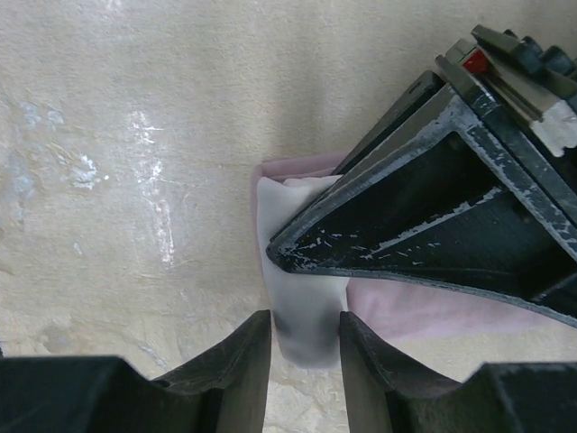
[request] How far is the cream panel @ x=304, y=299 from me, looking through this camera (cm)? Digits only.
[reply] 14.6
[request] How far from the camera would you say point x=253, y=195 is (cm)? Digits only.
[reply] 15.5
[request] depth from camera for point x=90, y=97
Report lengths in cm. Digits only.
[reply] 14.3
[request] What's farther from the viewpoint: point x=453, y=203 or point x=87, y=145?
[reply] point x=87, y=145
[request] Need depth of point x=159, y=156 from the camera. Report lengths in cm. Digits only.
[reply] 15.0
[request] Estimate the camera's range to point x=157, y=309. Report lengths in cm. Digits only.
[reply] 16.9
[request] Could you estimate how far point x=233, y=280 is from the camera (cm)? Digits only.
[reply] 16.6
[request] Estimate the true distance between point x=453, y=203 and the cream panel @ x=304, y=299. Report lengths in cm. Digits only.
[reply] 6.7
